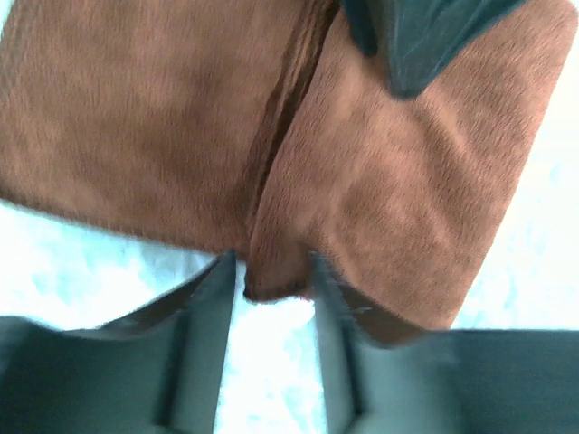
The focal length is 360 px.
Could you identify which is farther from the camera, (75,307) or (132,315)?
(75,307)

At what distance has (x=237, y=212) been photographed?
16.5 cm

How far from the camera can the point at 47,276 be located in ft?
0.496

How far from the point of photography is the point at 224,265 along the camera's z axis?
0.127 m

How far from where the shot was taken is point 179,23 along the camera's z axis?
147mm

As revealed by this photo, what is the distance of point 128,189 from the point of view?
0.154 m

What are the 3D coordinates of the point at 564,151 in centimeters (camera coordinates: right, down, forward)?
(16.8, -4.1, 21.2)

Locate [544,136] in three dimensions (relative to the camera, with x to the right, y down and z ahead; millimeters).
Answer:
(151, -49, 206)

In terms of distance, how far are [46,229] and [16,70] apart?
6.3 cm

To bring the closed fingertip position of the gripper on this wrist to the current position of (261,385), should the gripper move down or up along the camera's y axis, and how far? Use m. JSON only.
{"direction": "down", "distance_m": 0.071}

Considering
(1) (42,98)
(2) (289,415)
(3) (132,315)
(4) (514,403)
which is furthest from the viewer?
(2) (289,415)

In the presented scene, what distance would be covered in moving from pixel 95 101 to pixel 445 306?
179 millimetres

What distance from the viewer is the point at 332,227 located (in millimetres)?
147

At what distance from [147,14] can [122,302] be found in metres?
0.125

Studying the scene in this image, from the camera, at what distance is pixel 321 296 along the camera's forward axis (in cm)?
10.5

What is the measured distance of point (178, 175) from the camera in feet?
0.516

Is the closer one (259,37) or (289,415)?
(259,37)

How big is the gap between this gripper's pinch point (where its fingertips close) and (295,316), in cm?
5.0

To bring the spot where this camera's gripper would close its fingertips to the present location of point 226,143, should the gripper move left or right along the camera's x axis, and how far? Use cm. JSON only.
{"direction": "left", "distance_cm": 2.2}

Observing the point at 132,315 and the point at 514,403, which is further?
the point at 132,315

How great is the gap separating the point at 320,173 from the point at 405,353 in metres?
0.107

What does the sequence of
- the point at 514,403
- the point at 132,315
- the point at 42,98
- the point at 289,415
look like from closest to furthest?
the point at 514,403 < the point at 132,315 < the point at 42,98 < the point at 289,415

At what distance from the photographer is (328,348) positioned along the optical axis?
0.272 feet

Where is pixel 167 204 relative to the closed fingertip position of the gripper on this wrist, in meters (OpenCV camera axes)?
(-0.048, -0.024, 0.010)

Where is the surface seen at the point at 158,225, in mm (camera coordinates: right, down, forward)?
(-58, 3, 160)

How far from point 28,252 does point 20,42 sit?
0.083 meters

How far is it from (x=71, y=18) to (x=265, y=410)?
20.4 centimetres
